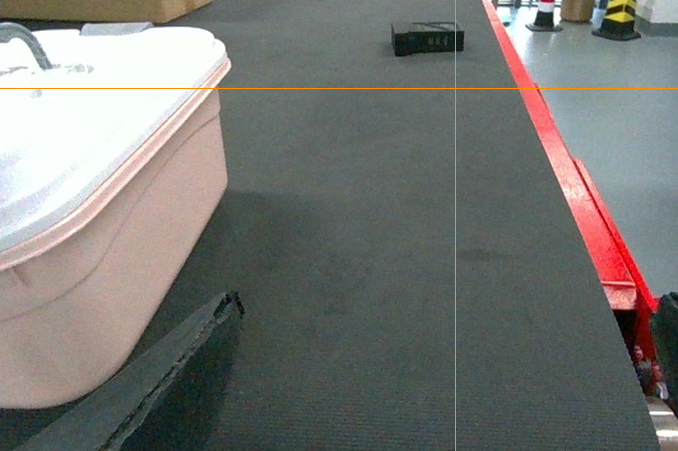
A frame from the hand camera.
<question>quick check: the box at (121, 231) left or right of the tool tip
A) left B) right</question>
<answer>A</answer>
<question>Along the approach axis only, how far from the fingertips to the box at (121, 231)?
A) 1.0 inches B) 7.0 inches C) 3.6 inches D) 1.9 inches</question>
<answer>B</answer>
